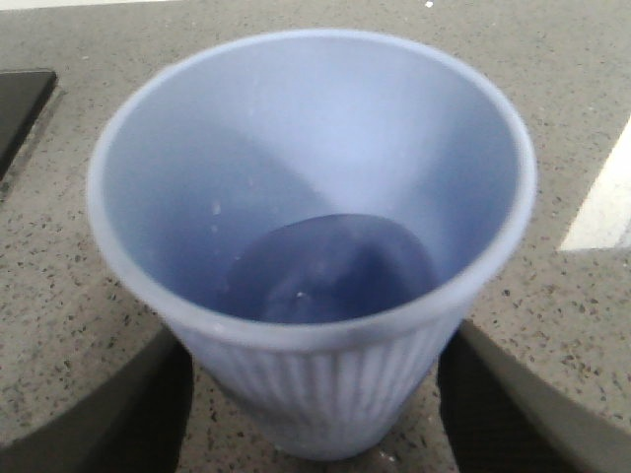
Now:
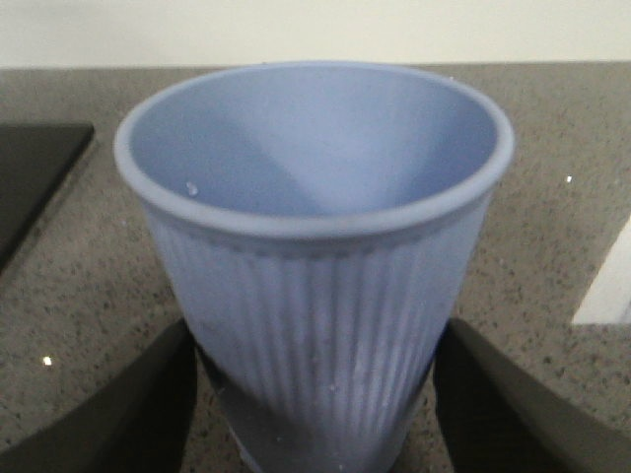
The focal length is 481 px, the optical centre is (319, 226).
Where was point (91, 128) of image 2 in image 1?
[53, 75]
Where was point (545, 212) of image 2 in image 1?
hidden
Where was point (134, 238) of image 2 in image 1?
hidden
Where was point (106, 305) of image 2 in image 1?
[78, 258]
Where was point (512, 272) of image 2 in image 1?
hidden
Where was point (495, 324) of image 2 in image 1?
hidden
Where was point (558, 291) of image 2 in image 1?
hidden
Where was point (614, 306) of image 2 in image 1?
[576, 237]
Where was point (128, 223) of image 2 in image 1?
hidden
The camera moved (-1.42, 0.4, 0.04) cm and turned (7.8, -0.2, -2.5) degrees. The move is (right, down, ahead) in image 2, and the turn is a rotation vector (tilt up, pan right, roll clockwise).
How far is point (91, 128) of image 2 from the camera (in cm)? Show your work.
In image 1: (53, 75)
Lens distortion: small
Without the rotation = (53, 75) rotated by (-7.8, 0.2, 2.5) degrees = (69, 134)
Shift in x = 69 - 91 = -22 px
Pixels from centre = 69 - 319 = -250 px
Depth = (focal length × move right - pixels from centre × move ahead) / shift = (481 × (-1.42) - (-250) × 0.04) / (-22) = (-683.02 - (-10)) / (-22) = -673.02 / (-22) = 30.6 cm
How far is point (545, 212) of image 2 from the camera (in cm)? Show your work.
In image 1: hidden, so can't triangulate
Depth by eye ≈ 25.8 cm
